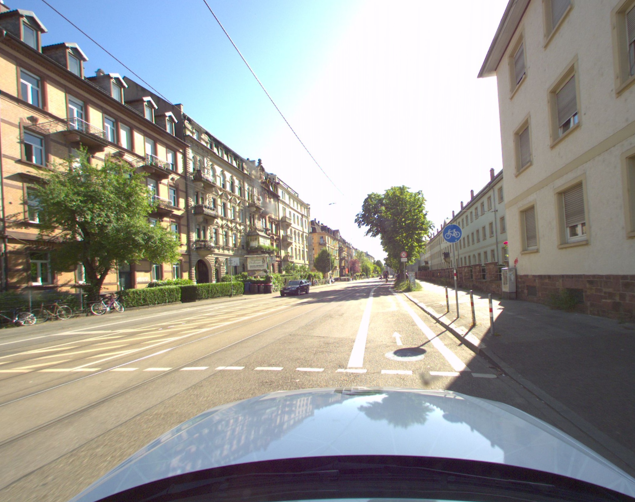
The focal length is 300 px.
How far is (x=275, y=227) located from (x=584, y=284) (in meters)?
51.5

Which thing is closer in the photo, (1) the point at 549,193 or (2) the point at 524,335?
(2) the point at 524,335

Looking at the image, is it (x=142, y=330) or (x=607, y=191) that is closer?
(x=607, y=191)

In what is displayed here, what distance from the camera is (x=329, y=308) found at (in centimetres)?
1423

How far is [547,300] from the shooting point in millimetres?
8385

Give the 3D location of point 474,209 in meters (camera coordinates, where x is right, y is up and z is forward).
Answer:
(21.24, 5.56, 38.59)

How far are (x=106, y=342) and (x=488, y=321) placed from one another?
34.8 ft

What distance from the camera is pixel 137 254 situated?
902 inches

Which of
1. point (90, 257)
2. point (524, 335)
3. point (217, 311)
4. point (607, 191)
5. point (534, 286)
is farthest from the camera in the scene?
point (90, 257)

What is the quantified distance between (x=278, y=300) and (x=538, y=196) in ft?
57.1

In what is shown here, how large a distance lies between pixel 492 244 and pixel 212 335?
3226cm

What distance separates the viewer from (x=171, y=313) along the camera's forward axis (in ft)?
57.5

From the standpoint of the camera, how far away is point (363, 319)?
404 inches

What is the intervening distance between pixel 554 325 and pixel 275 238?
51.5 m

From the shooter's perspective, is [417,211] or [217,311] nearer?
[217,311]

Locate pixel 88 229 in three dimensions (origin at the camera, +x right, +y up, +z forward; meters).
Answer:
(-12.11, 1.06, 18.02)

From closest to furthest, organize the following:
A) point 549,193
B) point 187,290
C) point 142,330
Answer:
point 549,193 → point 142,330 → point 187,290

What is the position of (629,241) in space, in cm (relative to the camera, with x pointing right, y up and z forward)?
(658, 21, 557)

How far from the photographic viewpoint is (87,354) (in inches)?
313

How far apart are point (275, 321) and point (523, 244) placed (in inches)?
390

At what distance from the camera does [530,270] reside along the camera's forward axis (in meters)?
10.1

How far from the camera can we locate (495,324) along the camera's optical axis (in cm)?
718

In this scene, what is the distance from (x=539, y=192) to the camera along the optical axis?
30.6 ft
